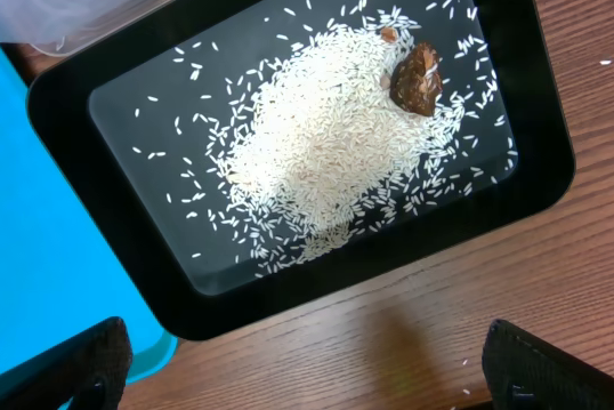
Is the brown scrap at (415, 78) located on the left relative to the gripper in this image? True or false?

False.

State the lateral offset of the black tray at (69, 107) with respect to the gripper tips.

Left: 14.6cm.

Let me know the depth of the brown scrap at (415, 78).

About 20.1cm.

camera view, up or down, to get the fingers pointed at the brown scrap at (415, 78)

Up.

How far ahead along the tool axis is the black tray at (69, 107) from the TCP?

About 15.7cm.

